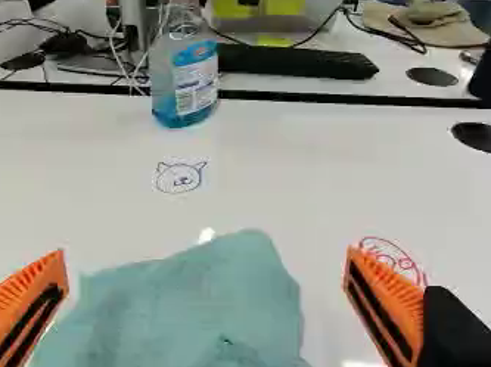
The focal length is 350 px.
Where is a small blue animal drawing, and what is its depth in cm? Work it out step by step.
Position in the image: (176, 179)
Endpoints: (155, 178), (200, 177)
Size in pixels = sqrt((200 - 155)**2 + (178 - 177)**2) = 45 px
Real size ~ 5.7 cm
Distance from the camera = focal length * real size / size in pixels = 350 * 5.7 / 45 = 44.3 cm
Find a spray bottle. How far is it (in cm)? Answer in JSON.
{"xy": [182, 53], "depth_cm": 47.8}
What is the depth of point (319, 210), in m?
0.396
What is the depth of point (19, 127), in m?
0.537
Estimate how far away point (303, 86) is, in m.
0.644
